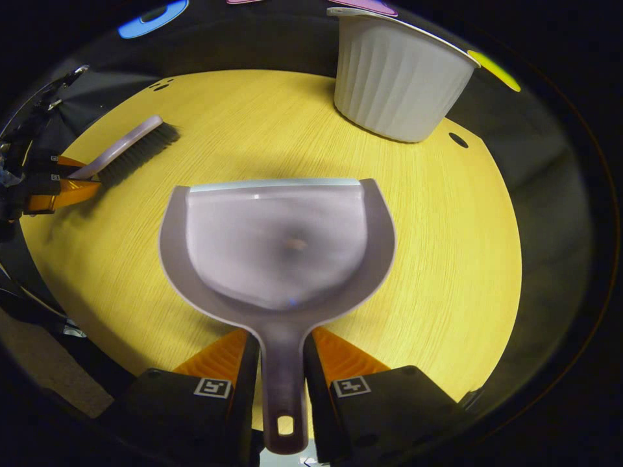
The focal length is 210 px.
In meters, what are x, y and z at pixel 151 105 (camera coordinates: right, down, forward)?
(-0.382, -0.383, 0.307)

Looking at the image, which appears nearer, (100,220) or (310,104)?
(100,220)

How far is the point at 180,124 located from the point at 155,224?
227mm

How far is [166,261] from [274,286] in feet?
0.29

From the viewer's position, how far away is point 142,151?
21.0cm

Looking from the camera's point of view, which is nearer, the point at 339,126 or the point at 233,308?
the point at 233,308

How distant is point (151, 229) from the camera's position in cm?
18.1

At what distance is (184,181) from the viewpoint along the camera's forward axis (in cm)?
21.1

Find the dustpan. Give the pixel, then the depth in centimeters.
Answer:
(278, 248), 17.0 centimeters

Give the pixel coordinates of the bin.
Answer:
(396,80)

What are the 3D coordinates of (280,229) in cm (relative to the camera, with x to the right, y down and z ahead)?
(-2.6, -0.4, 17.5)

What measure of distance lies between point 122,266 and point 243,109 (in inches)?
13.10

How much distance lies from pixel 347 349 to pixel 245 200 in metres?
0.15

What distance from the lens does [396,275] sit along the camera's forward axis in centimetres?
19.5

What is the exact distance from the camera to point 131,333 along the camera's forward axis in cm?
12.8

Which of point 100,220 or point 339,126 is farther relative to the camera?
point 339,126

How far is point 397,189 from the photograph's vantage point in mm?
240

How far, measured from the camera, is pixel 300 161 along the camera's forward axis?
240 mm

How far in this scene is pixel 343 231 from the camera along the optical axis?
0.18 meters
